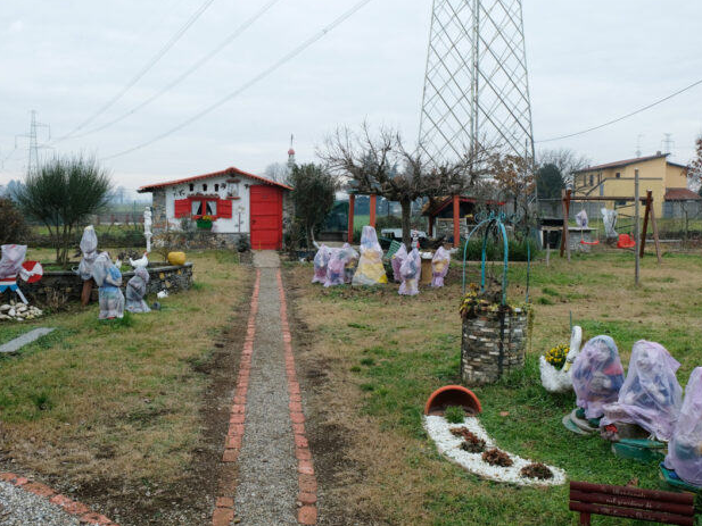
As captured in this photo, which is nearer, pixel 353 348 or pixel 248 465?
pixel 248 465

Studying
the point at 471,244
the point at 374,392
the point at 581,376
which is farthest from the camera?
the point at 471,244

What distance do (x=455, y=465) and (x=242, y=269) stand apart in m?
15.8

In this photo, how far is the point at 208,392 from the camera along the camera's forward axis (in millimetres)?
7582

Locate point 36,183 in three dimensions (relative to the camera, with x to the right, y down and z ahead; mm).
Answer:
(-8715, -2212, 17410)

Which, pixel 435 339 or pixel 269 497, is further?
pixel 435 339

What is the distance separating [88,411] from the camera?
6564 millimetres

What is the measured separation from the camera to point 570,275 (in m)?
17.8

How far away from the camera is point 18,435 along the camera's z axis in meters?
5.87

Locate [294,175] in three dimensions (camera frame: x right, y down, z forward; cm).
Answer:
(-239, -369, 2621)

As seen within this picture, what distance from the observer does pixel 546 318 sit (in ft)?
38.0

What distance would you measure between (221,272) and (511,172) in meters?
12.5

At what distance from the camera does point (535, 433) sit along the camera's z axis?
6.06 metres

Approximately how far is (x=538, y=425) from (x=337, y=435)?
205cm

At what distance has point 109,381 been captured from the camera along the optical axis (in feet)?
24.9

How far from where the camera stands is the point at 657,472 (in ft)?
16.6

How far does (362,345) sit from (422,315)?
2758 millimetres

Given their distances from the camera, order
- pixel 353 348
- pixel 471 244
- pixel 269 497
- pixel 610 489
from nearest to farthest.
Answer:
pixel 610 489 → pixel 269 497 → pixel 353 348 → pixel 471 244

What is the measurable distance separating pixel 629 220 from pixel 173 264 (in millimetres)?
29026

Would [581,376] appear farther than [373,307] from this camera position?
No

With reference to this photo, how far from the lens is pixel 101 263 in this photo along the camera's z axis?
1105 centimetres

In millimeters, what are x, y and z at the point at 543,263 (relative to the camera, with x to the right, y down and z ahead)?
(6485, -1, 20864)

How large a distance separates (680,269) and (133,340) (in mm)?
16390
